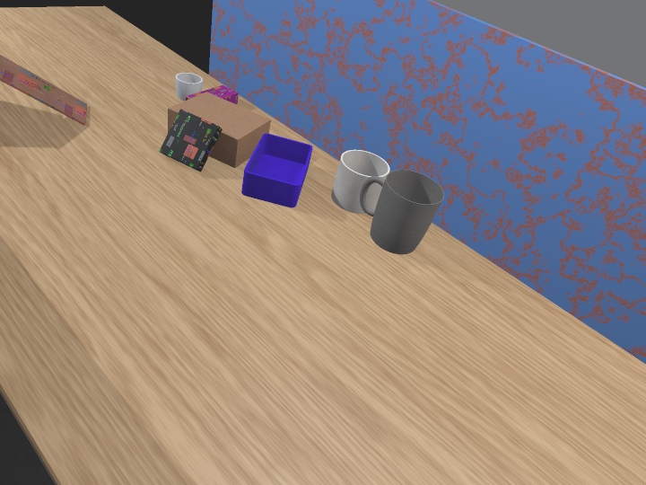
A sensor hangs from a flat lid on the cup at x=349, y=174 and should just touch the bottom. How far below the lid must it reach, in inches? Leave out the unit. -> 2.7
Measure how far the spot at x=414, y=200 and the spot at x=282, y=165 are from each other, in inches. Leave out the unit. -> 9.4
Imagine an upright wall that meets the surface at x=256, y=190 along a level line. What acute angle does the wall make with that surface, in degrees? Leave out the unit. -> 0
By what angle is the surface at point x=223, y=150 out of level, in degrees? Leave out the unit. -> 90
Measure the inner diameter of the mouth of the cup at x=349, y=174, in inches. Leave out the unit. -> 3.0
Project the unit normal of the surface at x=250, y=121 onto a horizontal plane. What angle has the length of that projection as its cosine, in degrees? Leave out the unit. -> 90
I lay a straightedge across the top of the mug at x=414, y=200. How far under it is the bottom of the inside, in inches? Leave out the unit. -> 3.6
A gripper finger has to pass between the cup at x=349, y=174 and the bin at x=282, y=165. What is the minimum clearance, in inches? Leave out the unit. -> 1.9
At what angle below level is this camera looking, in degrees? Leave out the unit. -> 39
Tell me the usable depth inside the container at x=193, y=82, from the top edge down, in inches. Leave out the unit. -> 1.4
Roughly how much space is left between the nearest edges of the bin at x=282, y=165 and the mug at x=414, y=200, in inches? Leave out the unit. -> 3.6
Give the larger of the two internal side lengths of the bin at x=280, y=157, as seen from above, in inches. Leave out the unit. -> 5.1
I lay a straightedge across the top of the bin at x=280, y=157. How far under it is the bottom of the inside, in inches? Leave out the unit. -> 1.5
